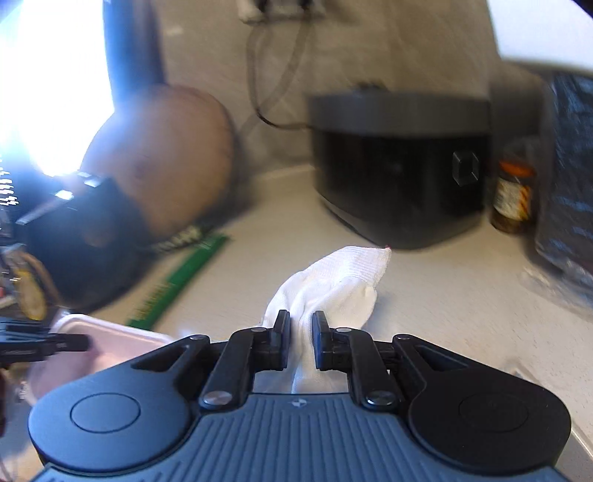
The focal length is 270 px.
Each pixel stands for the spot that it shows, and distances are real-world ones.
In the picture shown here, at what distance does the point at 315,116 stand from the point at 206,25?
0.356m

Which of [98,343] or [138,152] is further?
[138,152]

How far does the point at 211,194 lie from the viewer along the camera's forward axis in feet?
1.555

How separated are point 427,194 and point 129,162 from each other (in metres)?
0.528

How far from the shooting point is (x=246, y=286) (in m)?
0.365

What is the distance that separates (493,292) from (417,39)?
0.584 metres

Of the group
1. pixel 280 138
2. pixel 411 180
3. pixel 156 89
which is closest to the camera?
pixel 411 180

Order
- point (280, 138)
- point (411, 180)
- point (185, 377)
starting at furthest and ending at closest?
1. point (280, 138)
2. point (411, 180)
3. point (185, 377)

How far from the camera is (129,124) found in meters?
0.439

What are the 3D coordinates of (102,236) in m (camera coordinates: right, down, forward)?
(-0.284, -0.022, 0.325)

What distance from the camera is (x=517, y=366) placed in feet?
0.586

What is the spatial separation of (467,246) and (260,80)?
21.06 inches

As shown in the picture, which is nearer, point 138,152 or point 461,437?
point 461,437

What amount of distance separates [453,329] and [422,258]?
0.135 meters

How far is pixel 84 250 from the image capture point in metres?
0.301

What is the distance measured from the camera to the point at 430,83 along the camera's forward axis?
49.4 centimetres

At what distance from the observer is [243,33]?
18.14 inches

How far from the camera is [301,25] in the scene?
485mm

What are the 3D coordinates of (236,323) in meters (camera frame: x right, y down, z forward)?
(-0.071, 0.082, 0.305)

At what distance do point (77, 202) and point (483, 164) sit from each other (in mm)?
570

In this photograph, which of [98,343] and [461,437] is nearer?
[461,437]

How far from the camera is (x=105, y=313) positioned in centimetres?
35.1

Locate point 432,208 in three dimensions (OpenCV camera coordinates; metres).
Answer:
(0.174, -0.057, 0.325)
